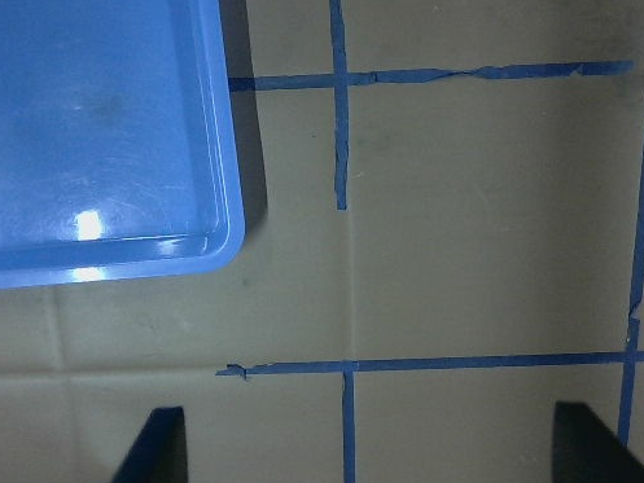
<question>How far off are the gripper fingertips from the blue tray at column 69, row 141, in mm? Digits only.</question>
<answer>390</answer>
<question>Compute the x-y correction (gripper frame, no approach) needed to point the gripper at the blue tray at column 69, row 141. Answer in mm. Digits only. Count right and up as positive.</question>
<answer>(-210, 69)</answer>
